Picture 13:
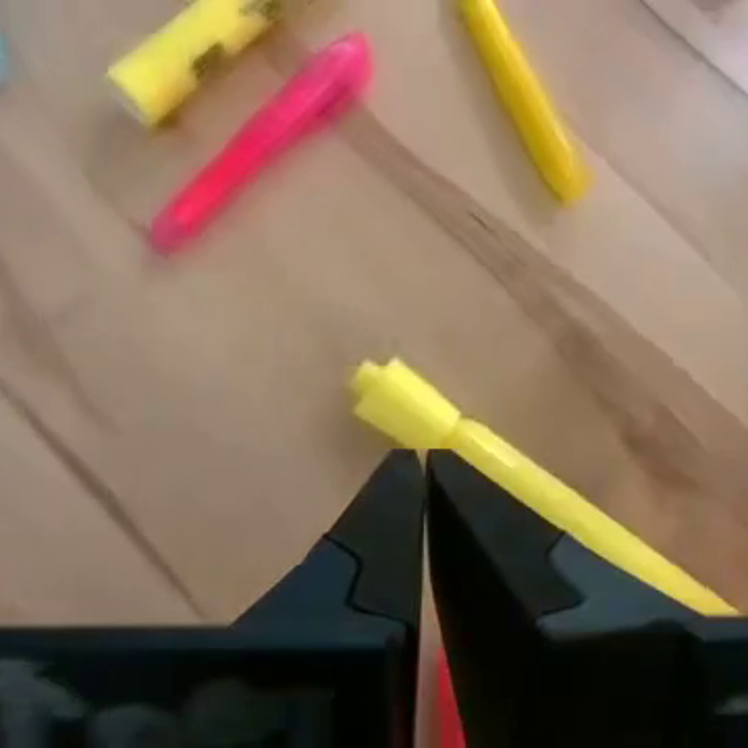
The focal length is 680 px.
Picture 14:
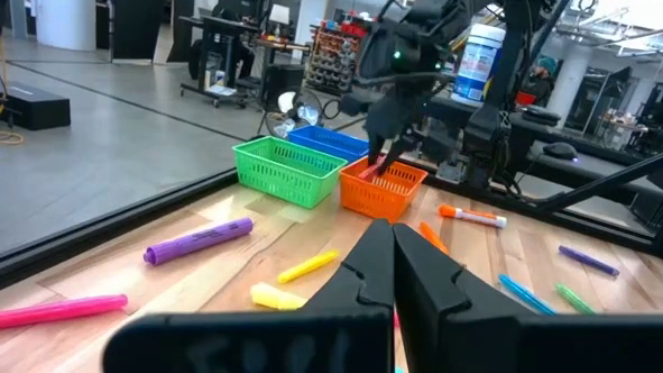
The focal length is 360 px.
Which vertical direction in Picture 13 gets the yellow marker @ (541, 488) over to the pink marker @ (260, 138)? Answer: up
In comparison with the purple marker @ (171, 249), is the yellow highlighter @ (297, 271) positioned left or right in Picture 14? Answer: right
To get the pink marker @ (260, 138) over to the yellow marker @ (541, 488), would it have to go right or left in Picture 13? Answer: right
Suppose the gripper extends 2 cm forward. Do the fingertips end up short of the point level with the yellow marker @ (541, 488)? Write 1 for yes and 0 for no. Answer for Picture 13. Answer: 1
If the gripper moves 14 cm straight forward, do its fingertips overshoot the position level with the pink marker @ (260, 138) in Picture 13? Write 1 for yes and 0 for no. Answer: 1
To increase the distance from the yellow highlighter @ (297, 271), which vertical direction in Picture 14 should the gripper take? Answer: up
